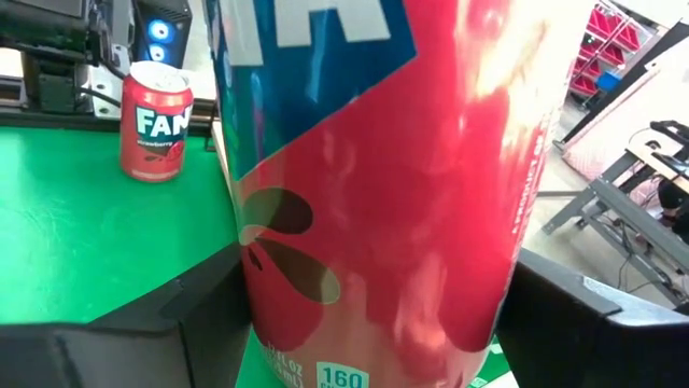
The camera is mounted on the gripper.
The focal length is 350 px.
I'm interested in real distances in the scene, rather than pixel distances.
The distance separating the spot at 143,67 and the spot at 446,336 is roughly 0.381 meters.
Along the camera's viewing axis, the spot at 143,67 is 0.345 meters out.
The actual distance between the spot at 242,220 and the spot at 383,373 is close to 0.044 meters.
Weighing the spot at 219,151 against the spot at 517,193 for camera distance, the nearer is the spot at 517,193.
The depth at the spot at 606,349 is 0.060 meters.
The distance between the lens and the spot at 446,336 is 0.073 meters.
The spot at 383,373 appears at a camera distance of 0.075 meters.
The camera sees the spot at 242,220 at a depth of 0.075 meters.
